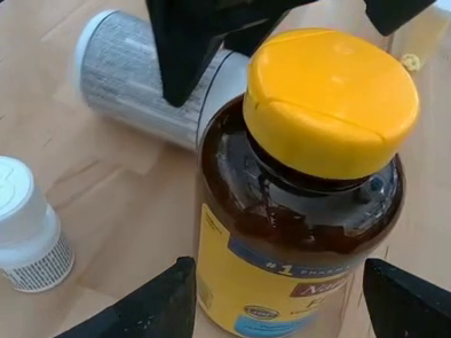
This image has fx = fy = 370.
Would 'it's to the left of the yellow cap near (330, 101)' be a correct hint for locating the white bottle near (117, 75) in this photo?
yes

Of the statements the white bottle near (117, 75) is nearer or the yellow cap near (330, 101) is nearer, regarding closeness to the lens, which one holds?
the yellow cap is nearer

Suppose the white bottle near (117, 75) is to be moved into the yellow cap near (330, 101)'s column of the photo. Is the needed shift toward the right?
yes

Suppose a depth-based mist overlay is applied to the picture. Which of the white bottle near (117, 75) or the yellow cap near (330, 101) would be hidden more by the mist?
the white bottle

